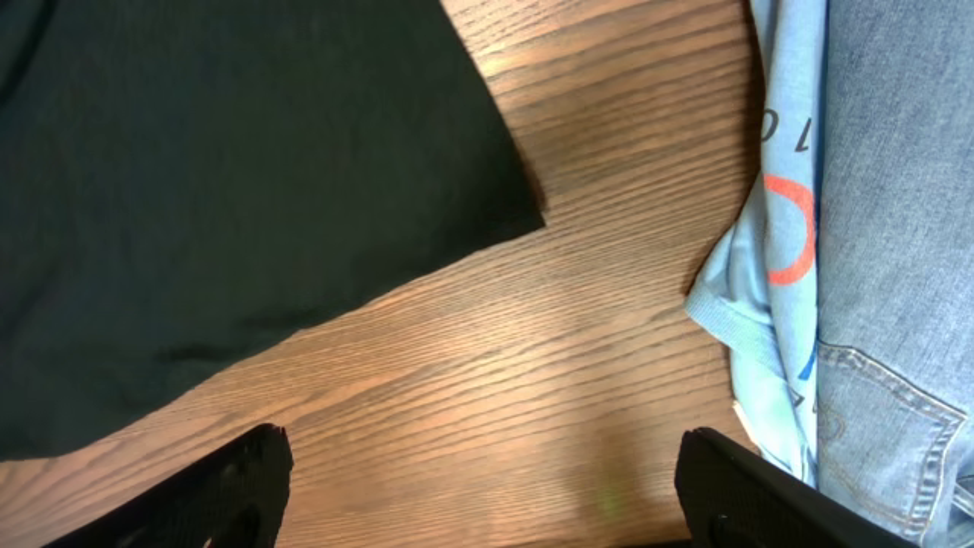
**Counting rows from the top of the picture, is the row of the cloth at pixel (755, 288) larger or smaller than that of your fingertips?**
smaller

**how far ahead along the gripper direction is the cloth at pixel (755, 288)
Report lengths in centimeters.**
15.5 centimeters

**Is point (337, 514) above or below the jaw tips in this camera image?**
below

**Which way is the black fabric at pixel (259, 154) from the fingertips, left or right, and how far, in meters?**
0.123 meters to the left

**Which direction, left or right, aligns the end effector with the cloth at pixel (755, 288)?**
right

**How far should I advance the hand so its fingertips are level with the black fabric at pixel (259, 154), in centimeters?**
19.8 centimeters

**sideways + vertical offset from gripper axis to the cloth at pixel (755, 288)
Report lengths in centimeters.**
13.9 centimeters to the right and 4.1 centimeters down

